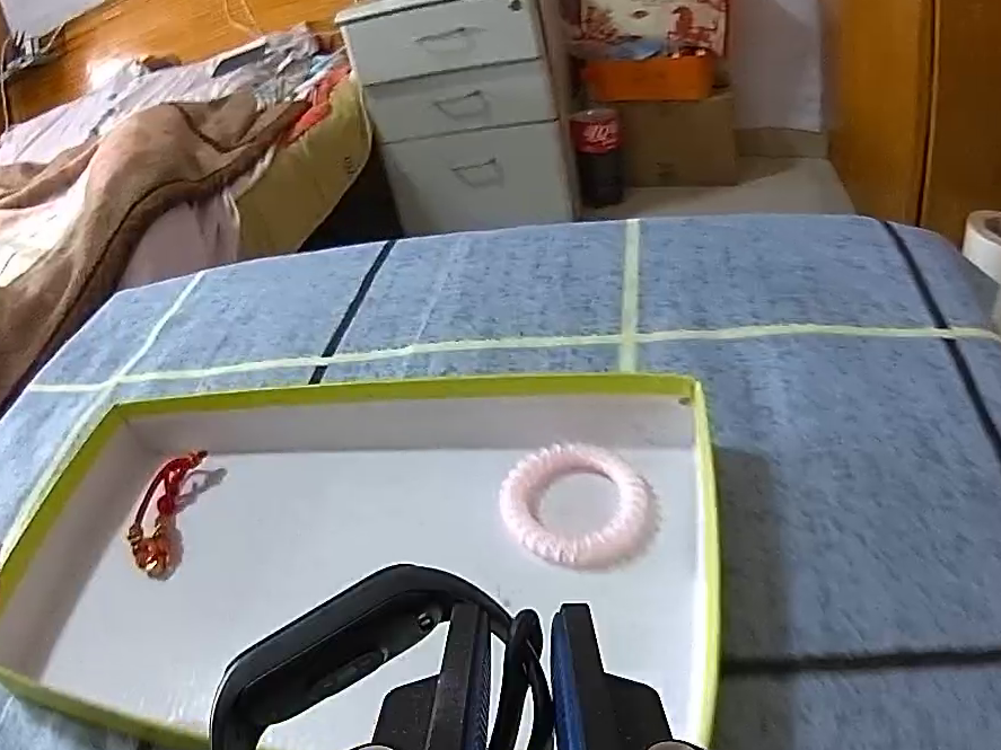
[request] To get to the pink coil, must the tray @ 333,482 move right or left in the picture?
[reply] right
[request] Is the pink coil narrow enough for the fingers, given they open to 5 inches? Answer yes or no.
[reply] yes
